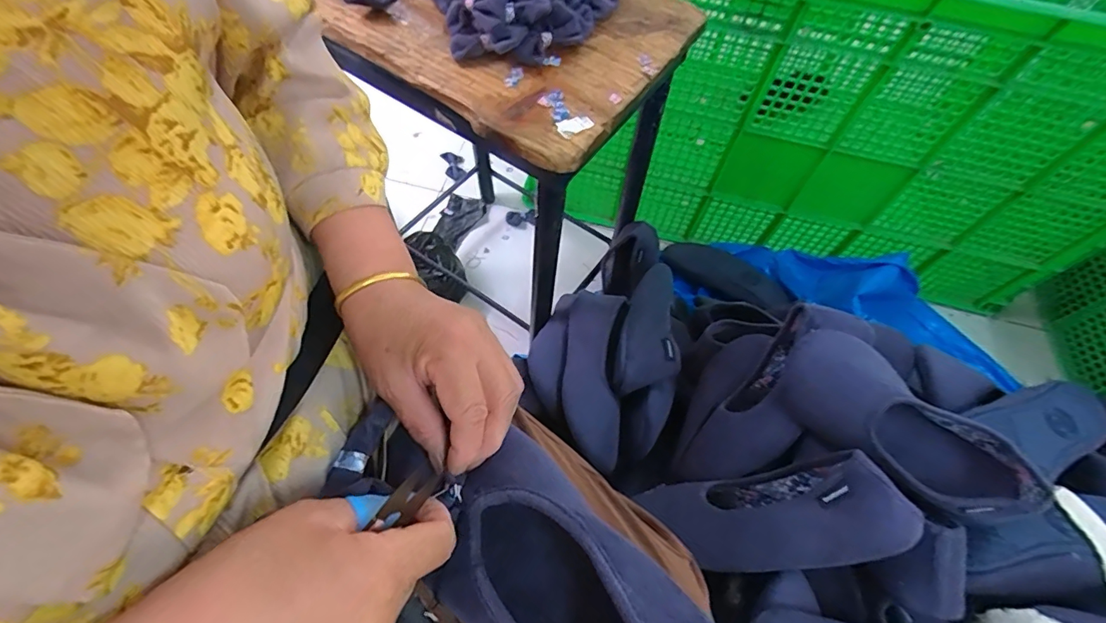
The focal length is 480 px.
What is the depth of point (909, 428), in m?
0.432
